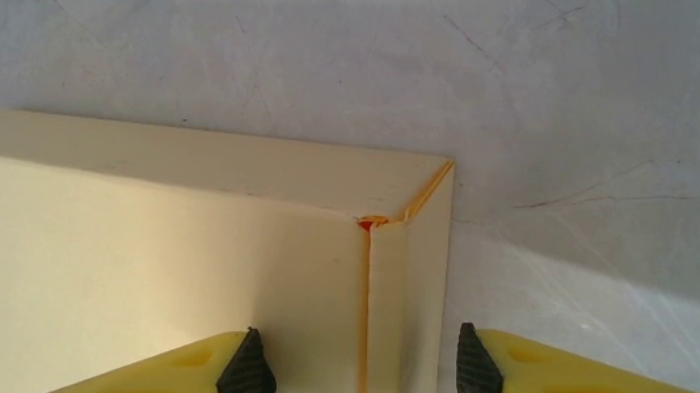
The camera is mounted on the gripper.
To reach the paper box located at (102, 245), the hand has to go left.
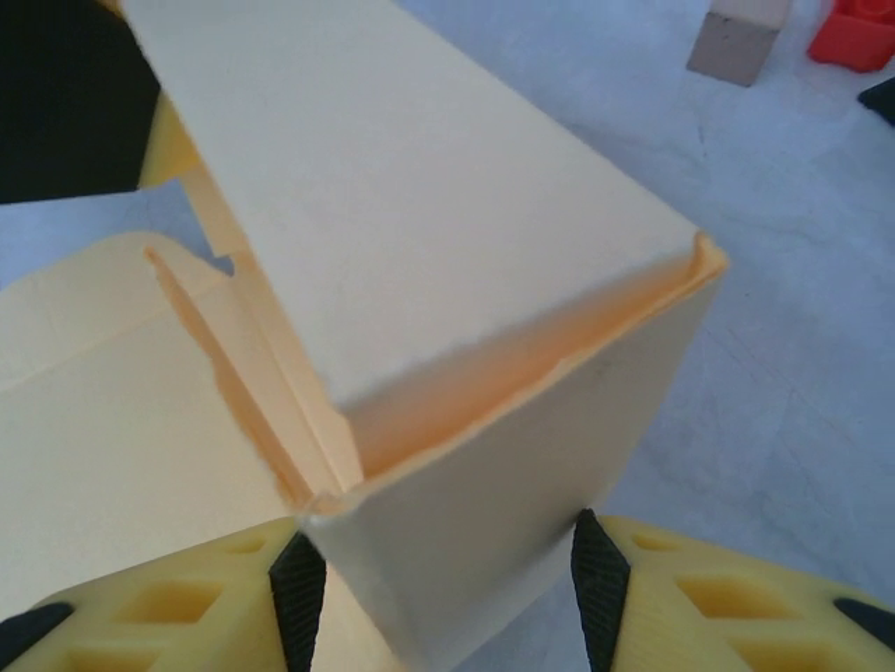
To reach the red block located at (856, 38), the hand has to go right.
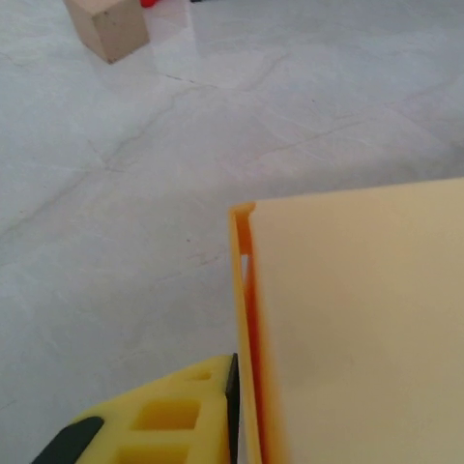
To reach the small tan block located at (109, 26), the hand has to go left.
